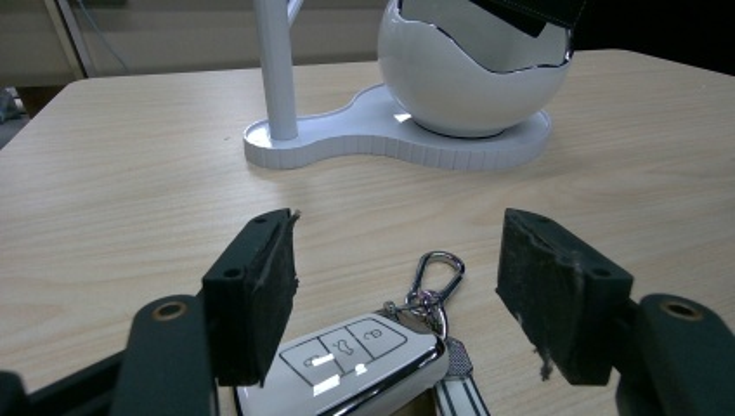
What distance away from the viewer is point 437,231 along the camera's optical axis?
0.21 m

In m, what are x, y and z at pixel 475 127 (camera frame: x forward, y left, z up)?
(0.257, -0.074, 0.055)

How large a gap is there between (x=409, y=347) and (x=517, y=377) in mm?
50

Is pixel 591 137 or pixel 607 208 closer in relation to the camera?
pixel 607 208

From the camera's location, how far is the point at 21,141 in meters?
0.27

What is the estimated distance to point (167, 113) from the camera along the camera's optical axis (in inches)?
12.96

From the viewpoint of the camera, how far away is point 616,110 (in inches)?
14.98

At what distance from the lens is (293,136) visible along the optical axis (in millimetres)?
264

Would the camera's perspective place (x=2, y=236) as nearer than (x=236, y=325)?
No

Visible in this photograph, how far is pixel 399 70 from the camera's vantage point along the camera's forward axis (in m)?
0.24

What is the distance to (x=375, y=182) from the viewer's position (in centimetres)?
24.6

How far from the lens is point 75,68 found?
1.25 meters

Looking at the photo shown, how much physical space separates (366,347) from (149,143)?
247 millimetres

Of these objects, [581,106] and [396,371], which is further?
[581,106]

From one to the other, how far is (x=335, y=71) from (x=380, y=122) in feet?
0.65

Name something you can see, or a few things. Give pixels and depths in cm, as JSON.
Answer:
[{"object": "car key fob", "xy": [351, 364], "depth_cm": 11.2}, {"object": "silver clip", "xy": [434, 278], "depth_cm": 17.8}, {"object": "round white bowl", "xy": [472, 78], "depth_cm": 22.5}]

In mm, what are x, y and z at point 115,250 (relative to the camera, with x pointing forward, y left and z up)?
(183, 123, -21)

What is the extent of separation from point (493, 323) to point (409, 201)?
0.09m
